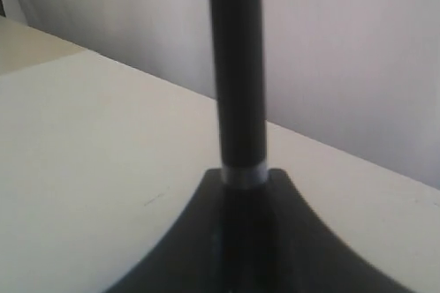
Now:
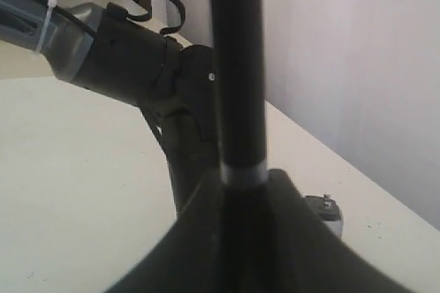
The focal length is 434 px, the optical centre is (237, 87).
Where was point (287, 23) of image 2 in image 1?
[139, 1]
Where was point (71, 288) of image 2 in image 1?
[7, 233]
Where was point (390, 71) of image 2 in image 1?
hidden
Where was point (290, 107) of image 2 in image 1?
[160, 72]
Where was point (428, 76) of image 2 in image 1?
hidden
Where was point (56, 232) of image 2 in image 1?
out of view
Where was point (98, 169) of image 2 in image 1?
[0, 158]
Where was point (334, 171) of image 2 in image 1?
[195, 108]
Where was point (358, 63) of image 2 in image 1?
[199, 23]
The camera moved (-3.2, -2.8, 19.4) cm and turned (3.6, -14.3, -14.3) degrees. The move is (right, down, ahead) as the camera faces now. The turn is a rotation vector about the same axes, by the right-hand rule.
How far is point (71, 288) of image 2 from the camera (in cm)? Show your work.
Same point in image 1: (7, 233)
Lens distortion: small
Without the rotation = (7, 233) rotated by (-3.6, 14.3, 14.3) degrees = (99, 203)
Disparity in y = 203 - 288 = -85 px
Pixels from centre = 203 - 87 = 116 px
Depth = (focal length * move down - pixels from centre * move ahead) / disparity = (434 * (-2.8) - 116 * 19.4) / (-85) = (-1215.2 - 2250.4) / (-85) = -3465.6 / (-85) = 40.8 cm
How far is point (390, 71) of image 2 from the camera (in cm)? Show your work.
Same point in image 1: hidden, so can't triangulate
Depth by eye ~ 74.6 cm
